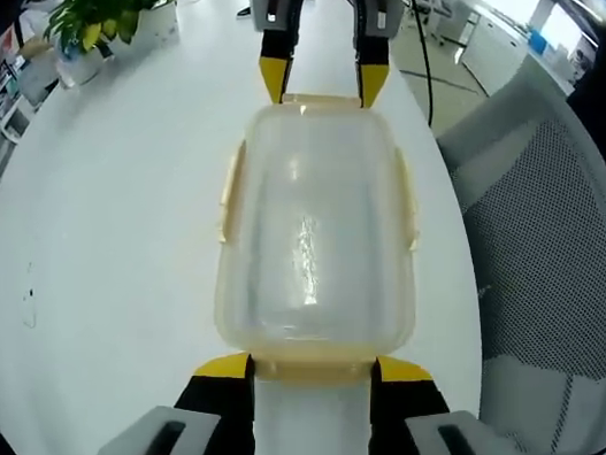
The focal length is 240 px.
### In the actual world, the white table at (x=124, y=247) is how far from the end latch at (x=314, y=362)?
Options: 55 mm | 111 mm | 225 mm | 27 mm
225 mm

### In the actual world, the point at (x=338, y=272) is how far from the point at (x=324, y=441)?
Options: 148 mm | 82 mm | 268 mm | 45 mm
148 mm

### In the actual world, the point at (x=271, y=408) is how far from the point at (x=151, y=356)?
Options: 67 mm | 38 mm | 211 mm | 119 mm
119 mm

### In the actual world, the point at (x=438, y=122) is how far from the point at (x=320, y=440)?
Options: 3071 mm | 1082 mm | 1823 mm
1823 mm

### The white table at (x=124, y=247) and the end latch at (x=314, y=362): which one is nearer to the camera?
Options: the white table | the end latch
the end latch

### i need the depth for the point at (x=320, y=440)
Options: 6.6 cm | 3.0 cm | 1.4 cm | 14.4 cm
14.4 cm

